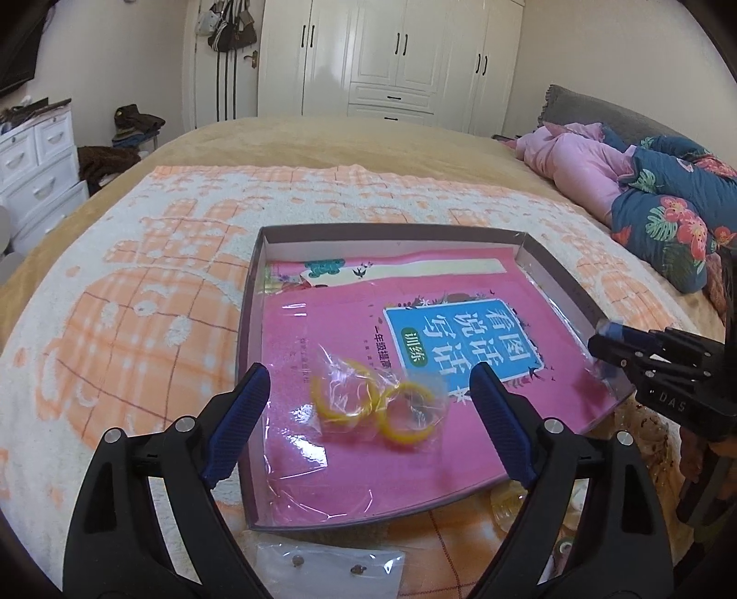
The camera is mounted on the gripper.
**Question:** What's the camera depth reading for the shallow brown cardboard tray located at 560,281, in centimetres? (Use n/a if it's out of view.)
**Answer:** 26.0cm

